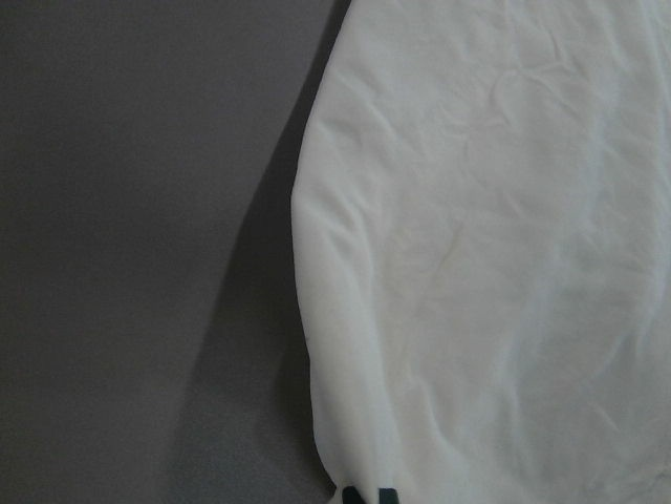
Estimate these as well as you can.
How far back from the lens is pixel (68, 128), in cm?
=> 17.0 cm
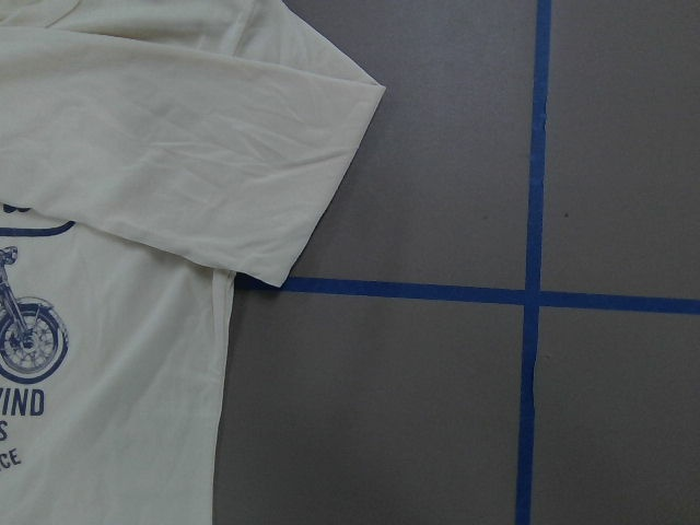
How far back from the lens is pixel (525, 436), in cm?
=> 32.9 cm
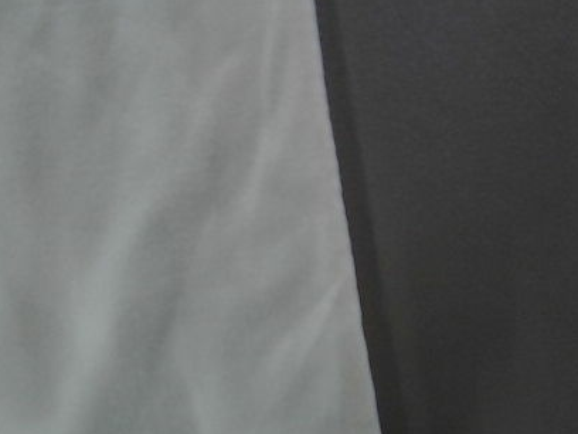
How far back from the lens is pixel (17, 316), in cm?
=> 14.5 cm
